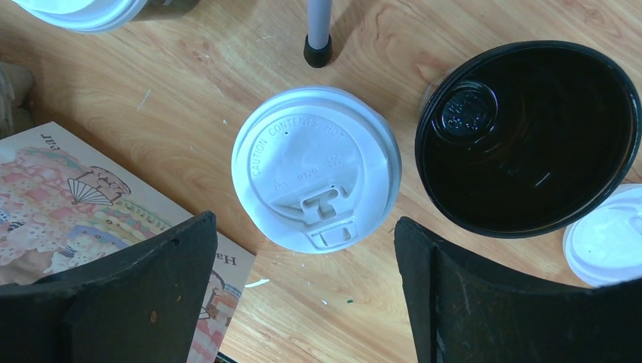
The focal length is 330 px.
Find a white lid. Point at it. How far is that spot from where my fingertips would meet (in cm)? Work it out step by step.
Where the fingertips would meet: at (304, 219), depth ~ 14.9 cm
White lid: at (317, 158), depth ~ 16.0 cm
Ahead = object depth - fingertip depth = 16.0 - 14.9 = 1.1 cm
Right of the fingertips ~ 0.6 cm
Down from the fingertips ~ -2.8 cm
Distance = sqrt(ahead**2 + right**2 + down**2) = sqrt(1.1**2 + 0.6**2 + (-2.8)**2) = 3.1 cm
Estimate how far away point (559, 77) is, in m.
0.154
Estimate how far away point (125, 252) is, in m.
0.096
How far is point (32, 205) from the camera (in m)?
0.206
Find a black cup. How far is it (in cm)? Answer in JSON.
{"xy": [527, 143], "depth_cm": 19.8}
